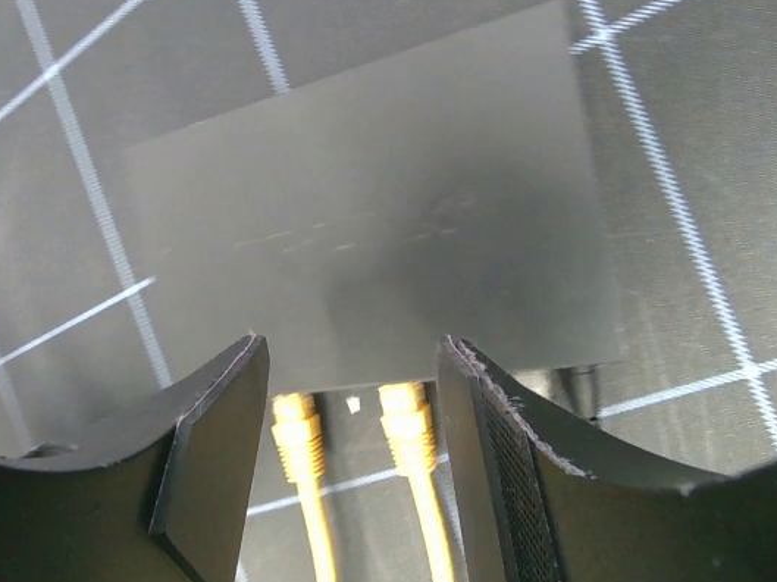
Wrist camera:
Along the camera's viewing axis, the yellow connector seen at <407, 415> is 0.191 metres out.
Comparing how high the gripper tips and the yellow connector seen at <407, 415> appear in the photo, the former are higher.
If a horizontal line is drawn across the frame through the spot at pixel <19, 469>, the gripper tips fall above it.
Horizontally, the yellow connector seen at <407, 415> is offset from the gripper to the right.
